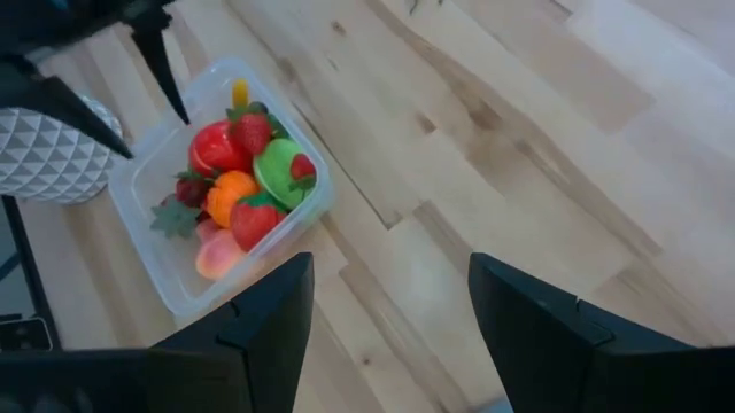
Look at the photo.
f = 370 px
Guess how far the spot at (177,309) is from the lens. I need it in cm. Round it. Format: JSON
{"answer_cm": 28}
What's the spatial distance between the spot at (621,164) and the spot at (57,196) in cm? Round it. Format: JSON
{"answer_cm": 55}
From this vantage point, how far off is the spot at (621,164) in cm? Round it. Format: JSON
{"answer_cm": 27}
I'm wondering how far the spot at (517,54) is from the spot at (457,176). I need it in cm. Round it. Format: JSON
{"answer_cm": 12}
